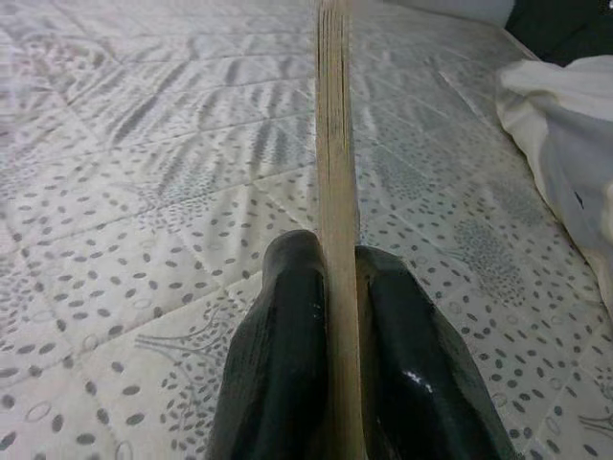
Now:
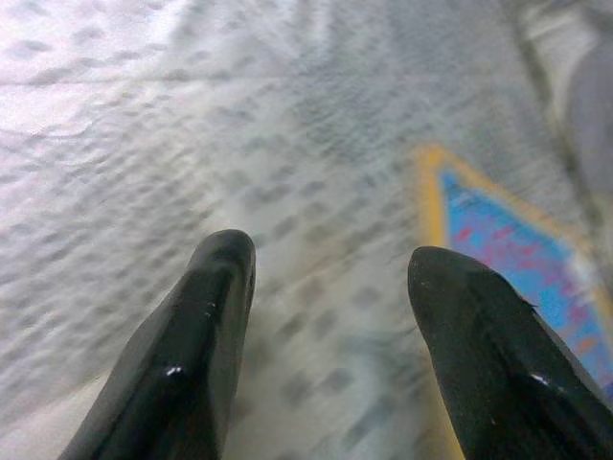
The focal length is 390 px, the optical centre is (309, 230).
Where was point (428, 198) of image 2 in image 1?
hidden
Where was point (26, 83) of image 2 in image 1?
[183, 299]
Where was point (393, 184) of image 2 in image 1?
hidden
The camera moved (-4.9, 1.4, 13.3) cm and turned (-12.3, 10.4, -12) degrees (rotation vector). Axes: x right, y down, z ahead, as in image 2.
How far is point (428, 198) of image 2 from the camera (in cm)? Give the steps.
Same point in image 1: hidden, so can't triangulate
Depth by eye ≈ 19.6 cm
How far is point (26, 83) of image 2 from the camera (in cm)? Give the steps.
Same point in image 1: (183, 299)
Lens distortion: small
Without the rotation = (183, 299) rotated by (12.3, -10.4, 12) degrees = (97, 180)
Parallax in y = 180 - 83 = 97 px
Pixels from centre = 180 - 230 = -50 px
Depth = (focal length × move down - pixels from centre × move ahead) / parallax = (390 × 1.4 - (-50) × 13.3) / 97 = (546 - (-665)) / 97 = 1211 / 97 = 12.5 cm
